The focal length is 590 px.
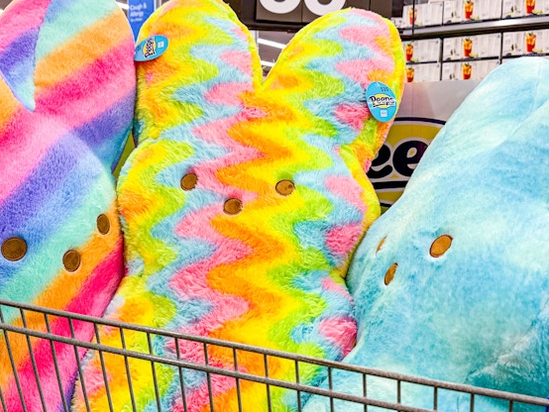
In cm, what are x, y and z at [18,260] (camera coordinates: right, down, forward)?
(-35, 8, 80)

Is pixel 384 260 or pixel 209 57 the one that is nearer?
pixel 384 260

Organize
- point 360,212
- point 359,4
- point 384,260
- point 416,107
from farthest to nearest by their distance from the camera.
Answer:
point 359,4, point 416,107, point 360,212, point 384,260

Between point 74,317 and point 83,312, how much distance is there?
0.26 metres

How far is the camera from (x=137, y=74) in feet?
3.33

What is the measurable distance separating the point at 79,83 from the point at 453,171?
0.58m

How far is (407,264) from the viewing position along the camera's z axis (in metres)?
0.72

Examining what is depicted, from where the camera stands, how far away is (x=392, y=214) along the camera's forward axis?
0.85 meters

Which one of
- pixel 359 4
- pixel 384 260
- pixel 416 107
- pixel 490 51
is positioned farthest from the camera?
pixel 490 51

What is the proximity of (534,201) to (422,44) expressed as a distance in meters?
2.80

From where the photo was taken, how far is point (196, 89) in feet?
3.17

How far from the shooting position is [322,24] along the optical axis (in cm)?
103

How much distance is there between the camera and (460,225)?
0.70 m

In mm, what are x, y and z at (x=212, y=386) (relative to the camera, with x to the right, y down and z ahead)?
(-81, 237, 771)

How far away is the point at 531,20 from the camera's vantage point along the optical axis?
9.69ft

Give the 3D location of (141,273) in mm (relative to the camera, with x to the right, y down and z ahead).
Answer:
(-207, 105, 908)

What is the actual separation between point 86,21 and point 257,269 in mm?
489

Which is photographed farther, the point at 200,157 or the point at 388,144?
the point at 388,144

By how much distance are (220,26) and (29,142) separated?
14.8 inches

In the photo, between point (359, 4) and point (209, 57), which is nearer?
point (209, 57)

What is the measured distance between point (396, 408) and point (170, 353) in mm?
399

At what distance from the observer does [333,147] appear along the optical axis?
3.14 feet

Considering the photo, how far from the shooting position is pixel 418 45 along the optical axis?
3.30 meters
